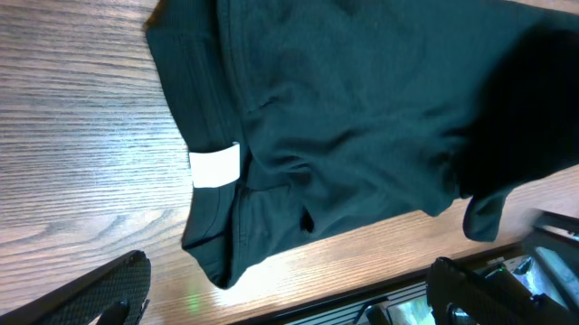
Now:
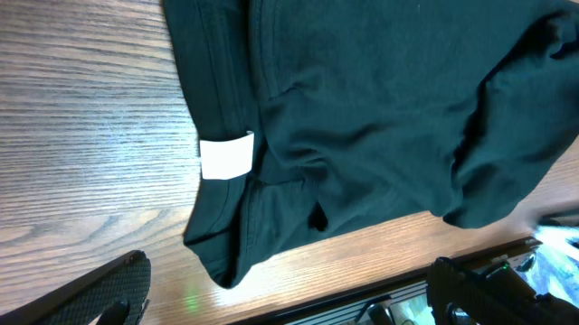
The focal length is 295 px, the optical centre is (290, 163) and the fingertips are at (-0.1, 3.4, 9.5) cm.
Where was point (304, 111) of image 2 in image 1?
[282, 122]
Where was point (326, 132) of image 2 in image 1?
[306, 140]
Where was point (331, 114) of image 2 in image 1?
[310, 123]
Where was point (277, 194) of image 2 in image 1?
[265, 199]
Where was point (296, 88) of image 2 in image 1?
[273, 102]
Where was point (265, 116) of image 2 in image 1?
[247, 128]
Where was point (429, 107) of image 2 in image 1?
[403, 113]
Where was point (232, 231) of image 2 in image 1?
[226, 235]
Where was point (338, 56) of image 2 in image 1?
[308, 71]
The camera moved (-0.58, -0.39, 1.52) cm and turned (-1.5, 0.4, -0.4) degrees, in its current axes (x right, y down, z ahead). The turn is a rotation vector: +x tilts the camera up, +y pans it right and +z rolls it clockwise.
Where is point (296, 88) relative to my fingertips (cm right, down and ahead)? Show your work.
In image 1: (273, 102)
Lens distortion: too large to triangulate
Depth ≈ 16.4 cm
Right of the camera = (x − centre x) × depth ÷ focal length = (296 − 290) × 16.4 ÷ 295 = 0.3 cm
Down from the camera = (y − centre y) × depth ÷ focal length = (88 − 163) × 16.4 ÷ 295 = -4.2 cm
Offset = (right, down, depth) − fingertips = (0.3, -4.2, 16.4) − (-0.1, 3.4, 9.5) = (0.4, -7.6, 6.9) cm
Between the fingers? no
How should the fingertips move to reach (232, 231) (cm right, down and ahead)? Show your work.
In image 1: (226, 235)
Lens distortion: small
Corrected for the turn = (226, 235) rotated by (1.5, -0.4, 0.4) degrees = (224, 227)
Shift in x = 224 − 232 = -8 px, too small to triangulate
Depth ≈ 22.3 cm
Right of the camera = (x − centre x) × depth ÷ focal length = (232 − 290) × 22.3 ÷ 295 = -4.4 cm
Down from the camera = (y − centre y) × depth ÷ focal length = (231 − 163) × 22.3 ÷ 295 = 5.1 cm
Offset = (right, down, depth) − fingertips = (-4.4, 5.1, 22.3) − (-0.1, 3.4, 9.5) = (-4.3, 1.7, 12.8) cm
Between the fingers? no
